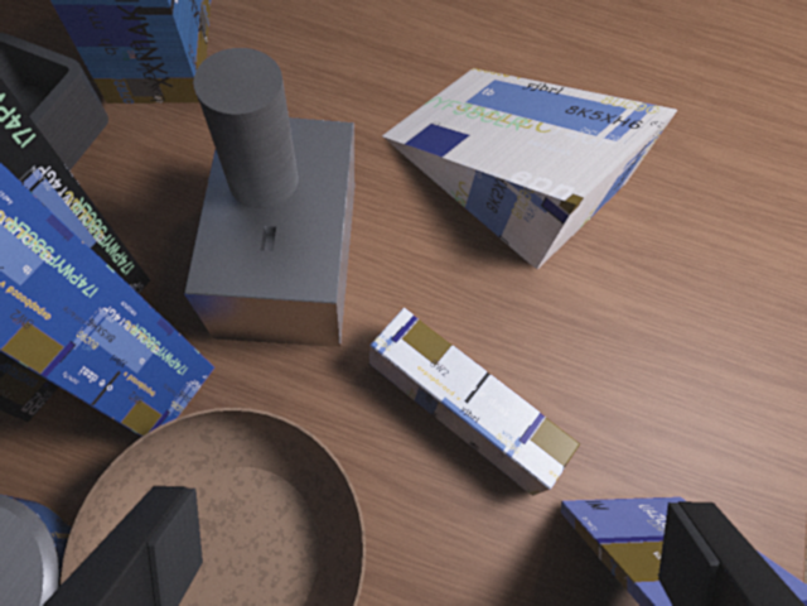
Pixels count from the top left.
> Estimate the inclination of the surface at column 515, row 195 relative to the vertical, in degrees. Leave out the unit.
0
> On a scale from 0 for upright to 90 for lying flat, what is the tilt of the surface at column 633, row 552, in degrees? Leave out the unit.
27
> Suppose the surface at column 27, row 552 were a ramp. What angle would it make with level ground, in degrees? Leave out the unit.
0
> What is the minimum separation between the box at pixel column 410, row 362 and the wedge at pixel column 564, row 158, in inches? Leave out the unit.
3
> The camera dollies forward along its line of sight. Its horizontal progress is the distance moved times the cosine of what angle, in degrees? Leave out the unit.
66
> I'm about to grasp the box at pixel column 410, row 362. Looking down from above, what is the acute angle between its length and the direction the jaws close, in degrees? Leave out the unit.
37
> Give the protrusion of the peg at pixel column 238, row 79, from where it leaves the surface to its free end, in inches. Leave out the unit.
3
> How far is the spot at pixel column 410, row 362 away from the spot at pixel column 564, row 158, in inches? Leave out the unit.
6
